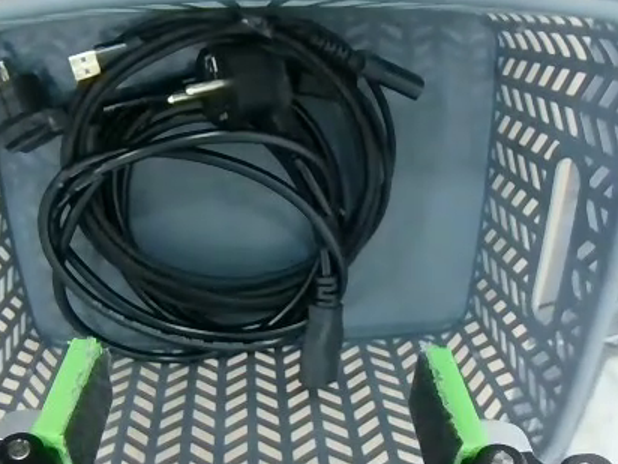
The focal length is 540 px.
The z-distance from the camera to the point at (x=540, y=289) is 10 inches.
The point at (x=59, y=75) lies at roughly 10 inches from the camera.
From the viewpoint of this photo, the point at (x=206, y=123) is 10 inches away.
The camera depth at the point at (x=617, y=224) is 8 inches.
